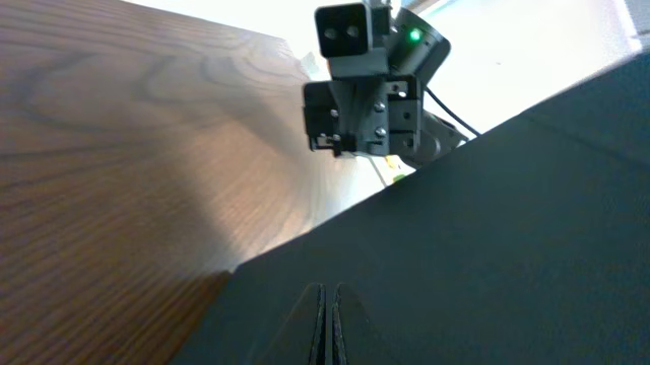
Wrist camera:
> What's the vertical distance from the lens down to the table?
It's 8.1 inches up.
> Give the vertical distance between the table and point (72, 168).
It's 0.0 inches up.
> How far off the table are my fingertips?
The tips are 6.3 inches up.
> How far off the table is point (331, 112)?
It's 5.7 inches up.
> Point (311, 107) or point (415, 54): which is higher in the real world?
Point (415, 54) is higher.
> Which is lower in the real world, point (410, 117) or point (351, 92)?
Point (351, 92) is lower.
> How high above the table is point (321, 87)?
It's 5.9 inches up.
